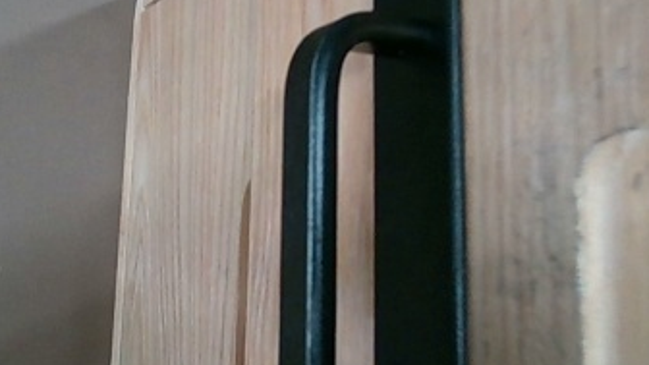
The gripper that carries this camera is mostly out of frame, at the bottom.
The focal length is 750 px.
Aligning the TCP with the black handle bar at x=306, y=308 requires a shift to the right.
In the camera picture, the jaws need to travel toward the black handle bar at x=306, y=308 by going up.
